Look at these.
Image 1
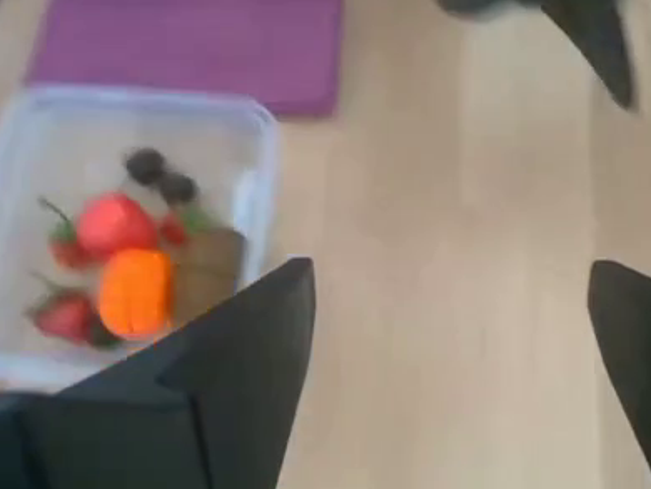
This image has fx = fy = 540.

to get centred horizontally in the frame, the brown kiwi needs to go right.
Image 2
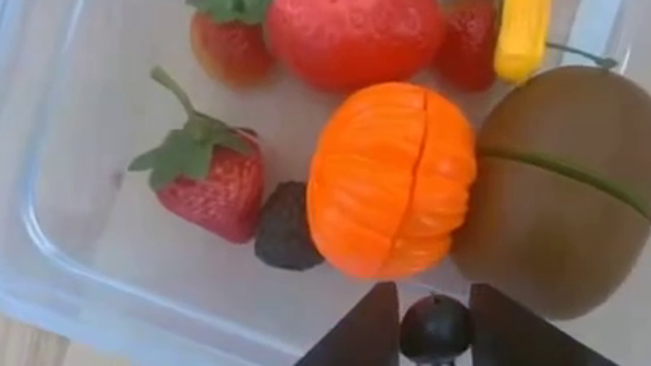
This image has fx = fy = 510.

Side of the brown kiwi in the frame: right.
